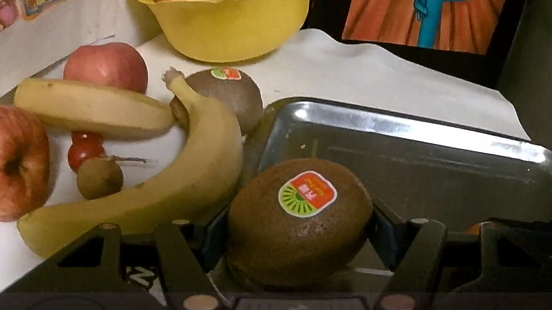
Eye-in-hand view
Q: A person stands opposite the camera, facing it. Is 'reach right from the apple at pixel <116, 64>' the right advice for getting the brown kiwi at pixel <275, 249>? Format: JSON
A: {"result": "no"}
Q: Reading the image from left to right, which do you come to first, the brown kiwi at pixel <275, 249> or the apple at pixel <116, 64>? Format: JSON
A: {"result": "the apple"}
